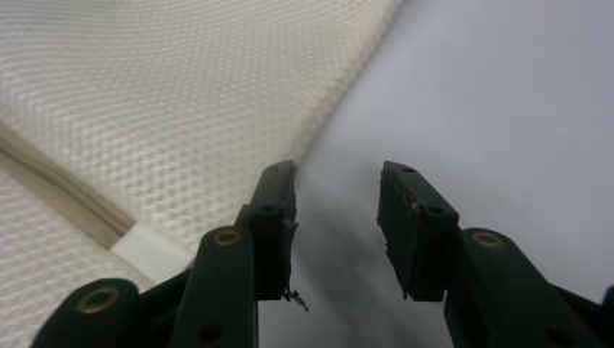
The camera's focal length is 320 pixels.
Measured in 3D, the distance from point (89, 134) to point (404, 155) is 130 millimetres.
Measured in 3D, the distance from point (217, 100) to point (455, 126) is 104 millimetres.
Measured in 3D, the distance from point (18, 277) to point (261, 139) is 99 millimetres.
